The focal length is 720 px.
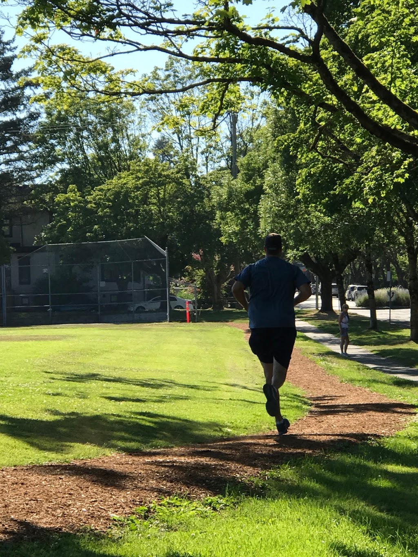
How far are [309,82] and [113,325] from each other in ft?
91.0

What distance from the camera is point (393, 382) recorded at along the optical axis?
18.9 m

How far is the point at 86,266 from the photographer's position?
141 feet

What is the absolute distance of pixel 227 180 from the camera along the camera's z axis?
164ft

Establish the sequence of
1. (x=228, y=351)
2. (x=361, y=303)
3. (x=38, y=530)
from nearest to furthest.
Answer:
(x=38, y=530) → (x=228, y=351) → (x=361, y=303)

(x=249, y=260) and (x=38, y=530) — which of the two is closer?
(x=38, y=530)

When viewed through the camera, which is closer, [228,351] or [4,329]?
[228,351]

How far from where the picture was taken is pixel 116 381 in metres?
15.3

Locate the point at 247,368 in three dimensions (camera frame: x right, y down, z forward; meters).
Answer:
(1.11, 2.60, 20.77)

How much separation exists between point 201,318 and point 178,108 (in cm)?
3432

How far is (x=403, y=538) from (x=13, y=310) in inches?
1667

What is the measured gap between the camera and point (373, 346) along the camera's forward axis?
99.6 feet

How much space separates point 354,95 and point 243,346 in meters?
14.0

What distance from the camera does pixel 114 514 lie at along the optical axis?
4.70 metres

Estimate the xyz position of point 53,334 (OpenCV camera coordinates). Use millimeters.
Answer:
(-6810, 2470, 31438)

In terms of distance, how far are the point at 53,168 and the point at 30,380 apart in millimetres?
48660

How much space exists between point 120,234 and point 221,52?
4016 cm

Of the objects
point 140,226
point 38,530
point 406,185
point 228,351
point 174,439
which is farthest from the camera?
point 140,226

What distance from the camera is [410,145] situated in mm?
10156

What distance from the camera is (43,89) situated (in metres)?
14.1

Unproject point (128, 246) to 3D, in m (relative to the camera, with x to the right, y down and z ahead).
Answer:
(-4.77, -1.89, 42.62)

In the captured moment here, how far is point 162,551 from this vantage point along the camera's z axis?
13.1ft

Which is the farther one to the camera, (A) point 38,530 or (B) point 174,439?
(B) point 174,439
